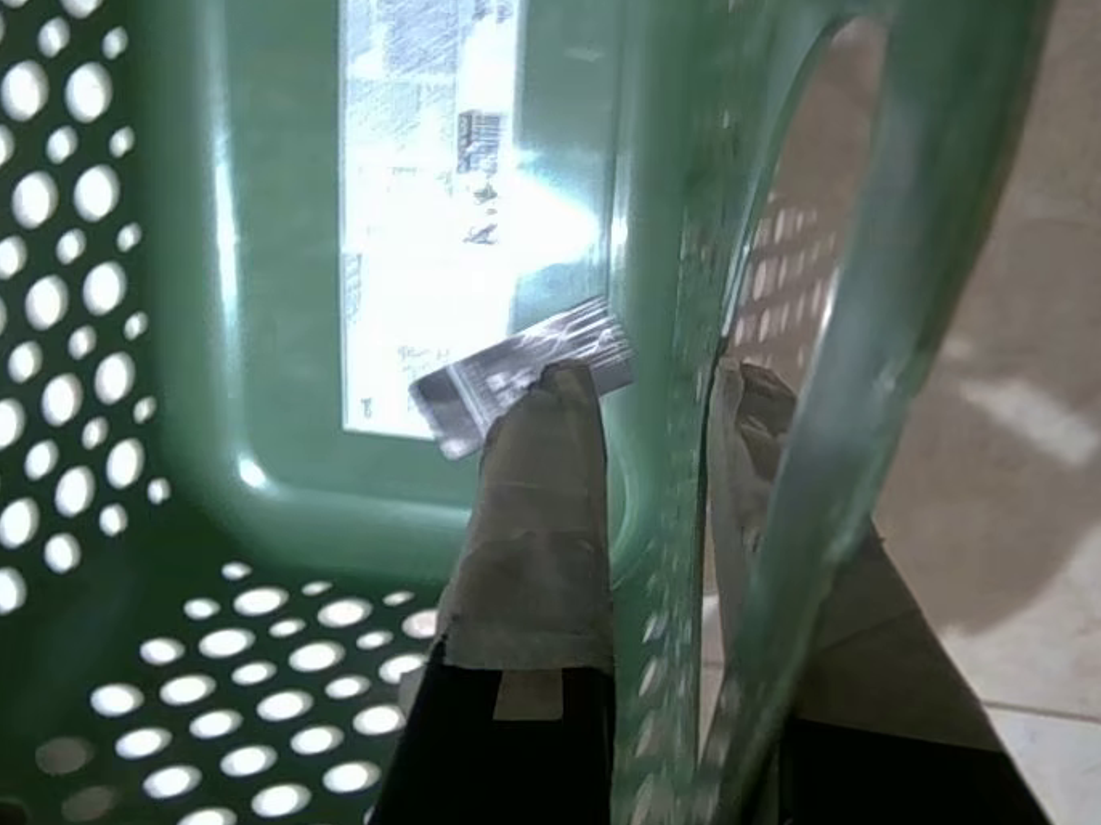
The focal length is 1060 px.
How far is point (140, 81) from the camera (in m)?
0.348
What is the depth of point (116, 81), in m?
0.336
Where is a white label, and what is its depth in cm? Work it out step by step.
Location: (429, 0)
Edges: (340, 192), (509, 195)
Apparent size = sqrt((509 - 340)**2 + (195 - 192)**2) = 169 px
Real size ~ 6.2 cm
Distance = focal length * real size / apparent size = 1060 * 6.2 / 169 = 38.9 cm
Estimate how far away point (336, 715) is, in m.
0.318
